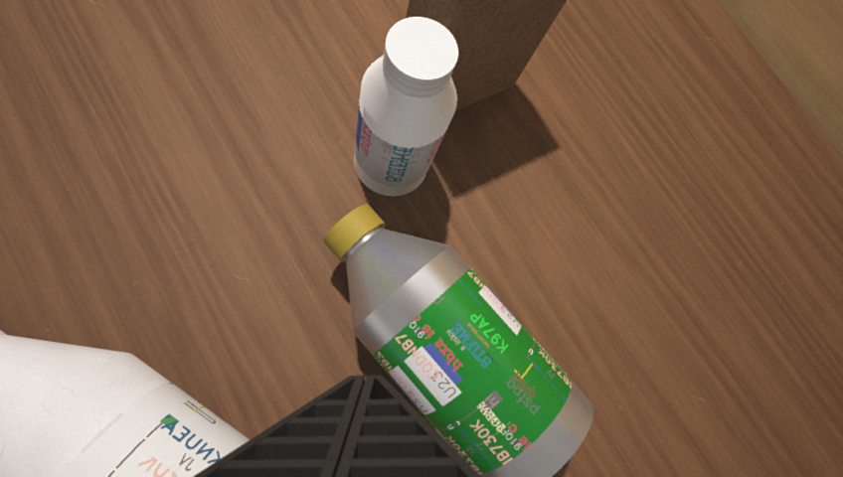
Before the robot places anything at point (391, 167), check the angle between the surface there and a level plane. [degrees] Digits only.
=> 90
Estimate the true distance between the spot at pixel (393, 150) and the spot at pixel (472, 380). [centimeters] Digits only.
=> 11
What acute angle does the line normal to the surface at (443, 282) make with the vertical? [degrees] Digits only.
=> 15
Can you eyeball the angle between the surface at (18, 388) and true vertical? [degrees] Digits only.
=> 59
